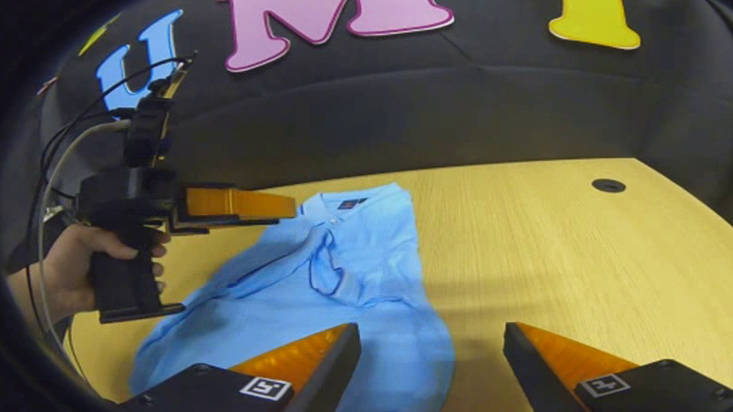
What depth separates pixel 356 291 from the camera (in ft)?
0.853

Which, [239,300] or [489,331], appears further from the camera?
[239,300]

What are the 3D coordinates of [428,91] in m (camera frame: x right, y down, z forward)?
(0.095, -0.225, 0.425)

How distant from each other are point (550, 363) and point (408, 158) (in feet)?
1.653

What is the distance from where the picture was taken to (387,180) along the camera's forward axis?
53.7 centimetres

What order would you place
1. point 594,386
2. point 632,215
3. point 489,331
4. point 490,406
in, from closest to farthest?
1. point 594,386
2. point 490,406
3. point 489,331
4. point 632,215

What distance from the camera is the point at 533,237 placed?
268mm

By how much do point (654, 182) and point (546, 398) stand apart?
52.5 cm

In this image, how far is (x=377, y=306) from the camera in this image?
23.9 cm

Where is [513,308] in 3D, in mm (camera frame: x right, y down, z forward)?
(119, 97, 191)

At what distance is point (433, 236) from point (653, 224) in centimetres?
30.9

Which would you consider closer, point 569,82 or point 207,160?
point 569,82

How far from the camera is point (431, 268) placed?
27.2 cm

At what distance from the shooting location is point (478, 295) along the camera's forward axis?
0.717 ft

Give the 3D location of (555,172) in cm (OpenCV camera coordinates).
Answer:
(33.1, -7.7, 40.5)

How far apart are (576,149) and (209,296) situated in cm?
70.9

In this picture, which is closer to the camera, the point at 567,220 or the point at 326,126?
the point at 567,220

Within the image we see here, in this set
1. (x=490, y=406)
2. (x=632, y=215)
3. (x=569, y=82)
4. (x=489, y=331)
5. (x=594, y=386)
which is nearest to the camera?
(x=594, y=386)

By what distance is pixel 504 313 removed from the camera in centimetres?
19.0

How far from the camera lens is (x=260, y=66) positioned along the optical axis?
16.35 inches

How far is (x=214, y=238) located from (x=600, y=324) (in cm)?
62.1

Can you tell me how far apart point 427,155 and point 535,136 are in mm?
220

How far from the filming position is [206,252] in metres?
0.450
